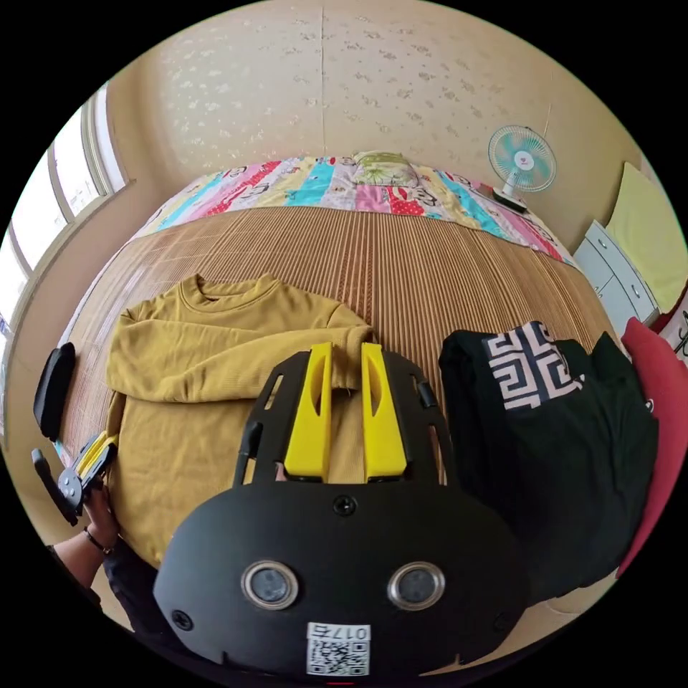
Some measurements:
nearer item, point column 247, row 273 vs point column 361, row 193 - point column 247, row 273
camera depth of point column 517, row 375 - 0.17 m
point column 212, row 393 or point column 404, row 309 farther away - point column 404, row 309
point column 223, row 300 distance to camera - 0.37 m
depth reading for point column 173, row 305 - 0.37 m
